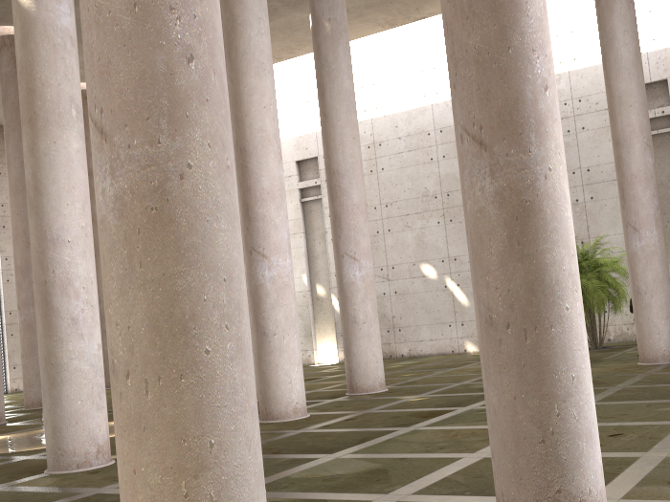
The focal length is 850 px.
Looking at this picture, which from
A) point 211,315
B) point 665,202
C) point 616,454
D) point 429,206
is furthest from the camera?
point 429,206

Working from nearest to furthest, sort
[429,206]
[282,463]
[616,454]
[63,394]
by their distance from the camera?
[616,454]
[282,463]
[63,394]
[429,206]

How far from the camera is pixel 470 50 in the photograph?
6.15 m

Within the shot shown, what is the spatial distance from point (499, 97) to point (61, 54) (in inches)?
295

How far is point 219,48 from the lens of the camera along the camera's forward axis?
16.2ft

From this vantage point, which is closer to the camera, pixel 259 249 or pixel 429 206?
pixel 259 249

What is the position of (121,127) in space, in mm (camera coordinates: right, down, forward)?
(-1148, -664, 4638)

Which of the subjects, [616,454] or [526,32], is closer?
[526,32]

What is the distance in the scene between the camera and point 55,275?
11.2m

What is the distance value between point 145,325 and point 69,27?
840cm

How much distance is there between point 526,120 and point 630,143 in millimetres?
12066

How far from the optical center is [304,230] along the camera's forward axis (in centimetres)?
3082

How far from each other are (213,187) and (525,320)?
248cm

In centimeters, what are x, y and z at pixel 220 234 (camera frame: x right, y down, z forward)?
(-63, -9, 471)

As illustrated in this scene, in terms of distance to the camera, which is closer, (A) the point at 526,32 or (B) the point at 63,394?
(A) the point at 526,32

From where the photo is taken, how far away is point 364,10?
2508cm

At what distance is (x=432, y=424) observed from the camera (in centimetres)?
1176

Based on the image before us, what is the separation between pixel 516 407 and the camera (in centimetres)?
593

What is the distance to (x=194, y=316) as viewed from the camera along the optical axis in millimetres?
4559

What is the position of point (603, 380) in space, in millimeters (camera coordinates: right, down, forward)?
(4798, 2310, 14931)

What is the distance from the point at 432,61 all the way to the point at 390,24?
85.1 inches

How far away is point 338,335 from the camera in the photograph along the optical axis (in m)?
29.8

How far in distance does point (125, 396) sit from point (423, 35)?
2527 cm
